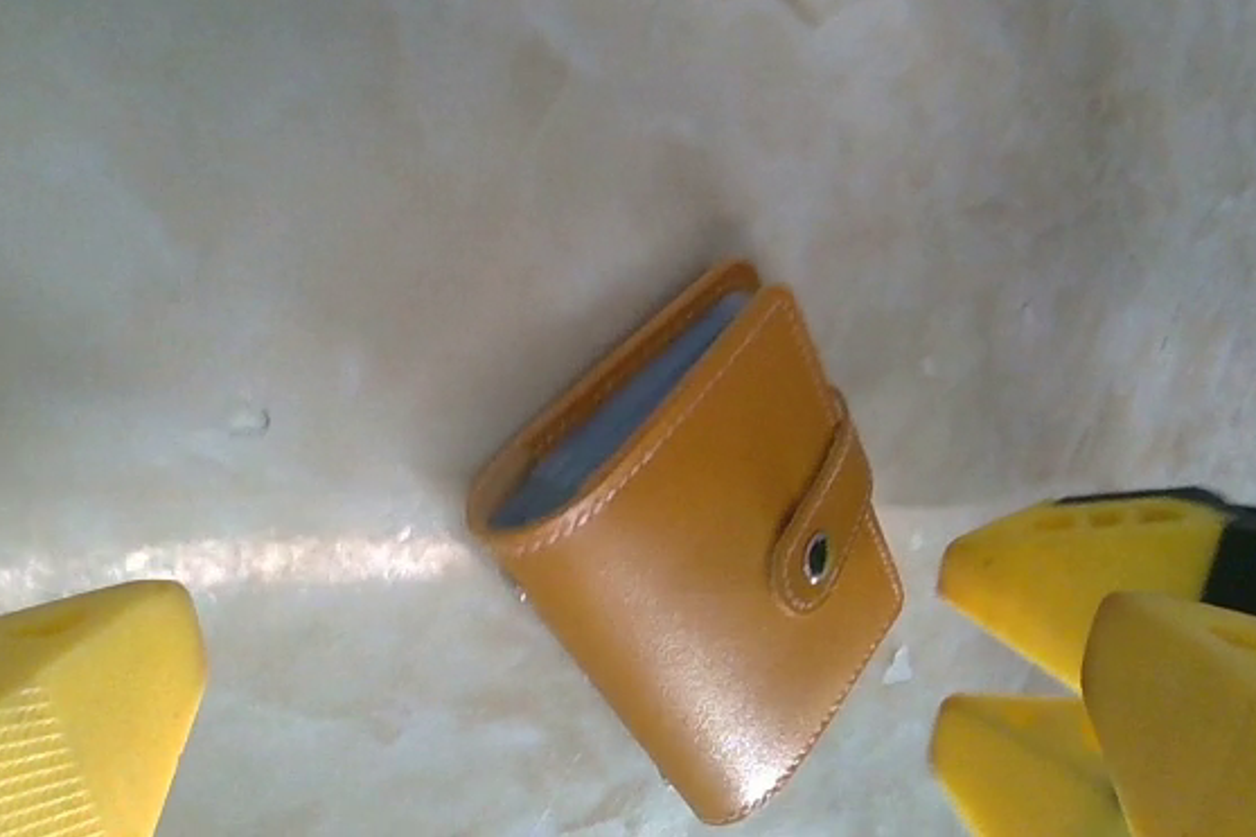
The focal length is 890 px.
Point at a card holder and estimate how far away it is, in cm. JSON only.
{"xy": [682, 515], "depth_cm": 15.7}
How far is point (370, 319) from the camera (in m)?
0.14
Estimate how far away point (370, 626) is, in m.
0.15
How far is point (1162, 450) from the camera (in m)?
0.37
